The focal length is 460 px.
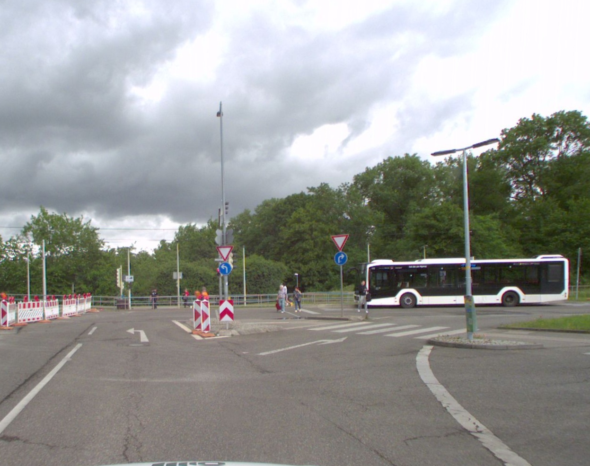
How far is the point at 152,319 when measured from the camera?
23.1 meters

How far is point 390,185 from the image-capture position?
83.2 m

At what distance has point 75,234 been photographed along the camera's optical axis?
4891cm

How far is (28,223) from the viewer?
48.4 m

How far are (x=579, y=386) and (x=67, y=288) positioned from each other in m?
47.0

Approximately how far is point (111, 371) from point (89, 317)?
18.6 meters

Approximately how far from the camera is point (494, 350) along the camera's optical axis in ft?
41.1

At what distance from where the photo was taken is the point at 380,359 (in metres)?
10.7

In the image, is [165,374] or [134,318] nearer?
[165,374]

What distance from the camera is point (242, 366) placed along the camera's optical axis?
9.14 m

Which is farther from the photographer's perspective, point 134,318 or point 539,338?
point 134,318

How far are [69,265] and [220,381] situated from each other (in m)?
44.9

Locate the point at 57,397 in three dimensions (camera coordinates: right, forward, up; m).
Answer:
(-3.36, 5.80, -2.30)

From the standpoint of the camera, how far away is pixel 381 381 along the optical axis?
811cm

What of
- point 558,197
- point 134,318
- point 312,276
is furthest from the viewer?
point 558,197

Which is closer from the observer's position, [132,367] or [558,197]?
[132,367]

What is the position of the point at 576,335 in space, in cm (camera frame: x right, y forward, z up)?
(785, 1548, -305)

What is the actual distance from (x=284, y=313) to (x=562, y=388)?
19.3 meters

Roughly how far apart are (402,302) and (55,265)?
120 ft

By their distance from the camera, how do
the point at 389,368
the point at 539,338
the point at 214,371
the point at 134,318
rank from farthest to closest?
the point at 134,318 → the point at 539,338 → the point at 389,368 → the point at 214,371

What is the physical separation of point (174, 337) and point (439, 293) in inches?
809

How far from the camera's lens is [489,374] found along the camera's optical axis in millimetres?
9190

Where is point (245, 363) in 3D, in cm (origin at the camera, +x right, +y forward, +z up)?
(-105, 958, -273)
